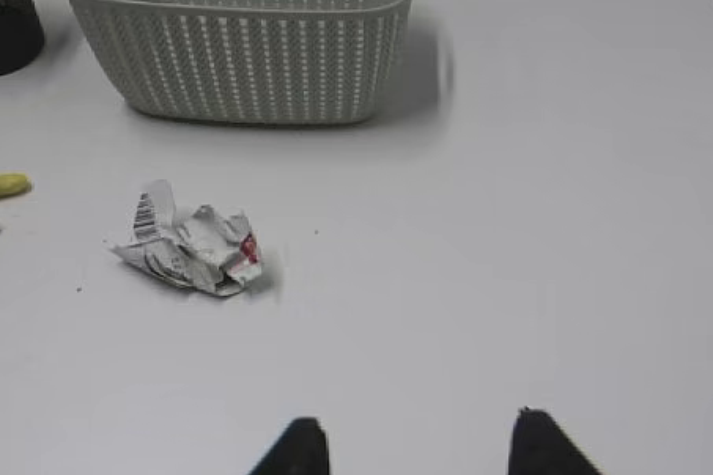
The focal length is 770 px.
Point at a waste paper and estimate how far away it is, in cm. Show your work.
Position in the image: (188, 246)
Endpoints: (177, 286), (210, 206)
Apparent size = √((210 - 177)² + (286 - 206)²) = 87 px
Actual size ≈ 4.7 cm
Distance from the camera = focal length × actual size / apparent size = 770 × 4.7 / 87 = 41.6 cm
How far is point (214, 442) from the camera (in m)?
0.37
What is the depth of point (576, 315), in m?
0.42
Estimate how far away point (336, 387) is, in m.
0.39
